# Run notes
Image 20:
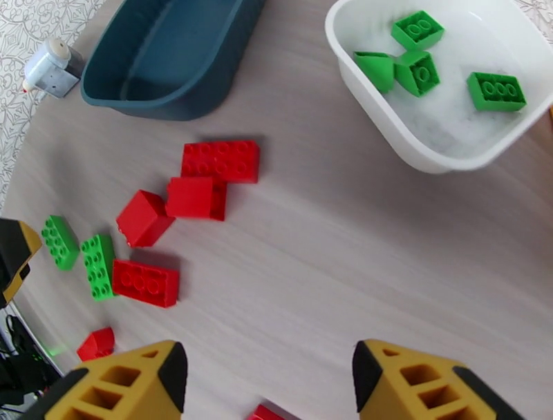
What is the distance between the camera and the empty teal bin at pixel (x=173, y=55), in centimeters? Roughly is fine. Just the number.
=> 27
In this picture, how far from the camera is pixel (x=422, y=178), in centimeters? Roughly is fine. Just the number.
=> 21
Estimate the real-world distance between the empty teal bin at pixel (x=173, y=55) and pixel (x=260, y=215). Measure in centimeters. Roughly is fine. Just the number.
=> 21
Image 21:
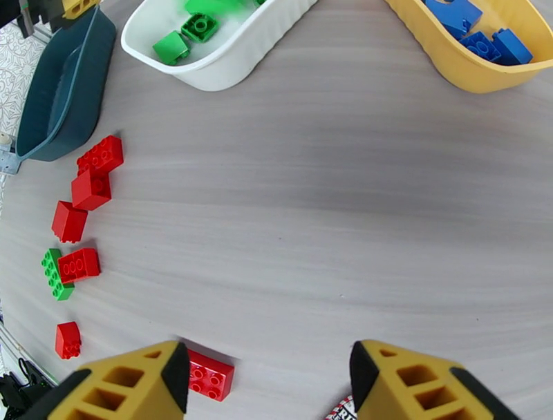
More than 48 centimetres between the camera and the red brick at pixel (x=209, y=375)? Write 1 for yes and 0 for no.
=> 0
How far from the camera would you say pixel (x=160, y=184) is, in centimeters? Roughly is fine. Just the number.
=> 27
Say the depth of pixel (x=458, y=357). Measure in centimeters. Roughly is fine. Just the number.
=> 18
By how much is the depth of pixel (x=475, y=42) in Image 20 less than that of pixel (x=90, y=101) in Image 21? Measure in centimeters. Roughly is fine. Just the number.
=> 8
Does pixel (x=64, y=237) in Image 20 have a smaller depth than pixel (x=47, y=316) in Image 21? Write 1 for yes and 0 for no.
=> 1
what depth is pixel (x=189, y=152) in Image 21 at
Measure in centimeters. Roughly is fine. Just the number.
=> 26
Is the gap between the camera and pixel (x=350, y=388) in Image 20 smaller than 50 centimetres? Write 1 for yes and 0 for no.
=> 1
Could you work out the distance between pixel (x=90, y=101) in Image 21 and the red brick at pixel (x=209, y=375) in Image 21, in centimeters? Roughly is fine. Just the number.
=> 33
